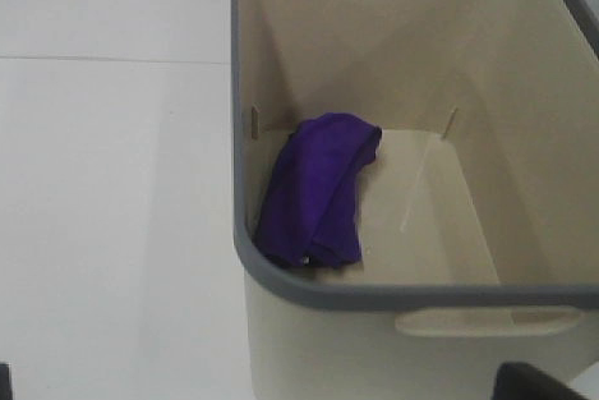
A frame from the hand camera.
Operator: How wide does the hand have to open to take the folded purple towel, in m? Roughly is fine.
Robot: ~0.08 m.
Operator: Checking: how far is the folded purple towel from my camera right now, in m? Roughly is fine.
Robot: ~0.54 m.
